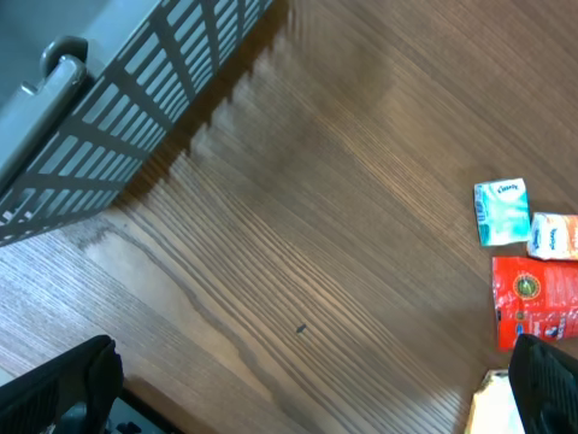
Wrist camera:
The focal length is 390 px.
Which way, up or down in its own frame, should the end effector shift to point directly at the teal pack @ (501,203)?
The gripper should go down.
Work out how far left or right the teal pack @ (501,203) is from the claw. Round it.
It comes to 21 centimetres right.
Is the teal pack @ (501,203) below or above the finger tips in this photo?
In the photo, the teal pack @ (501,203) is above the finger tips.
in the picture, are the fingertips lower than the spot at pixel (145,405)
No.
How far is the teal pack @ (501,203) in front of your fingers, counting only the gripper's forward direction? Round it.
33 centimetres along the approach axis.
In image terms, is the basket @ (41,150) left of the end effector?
yes
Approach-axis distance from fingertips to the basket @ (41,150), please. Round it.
11 centimetres more.
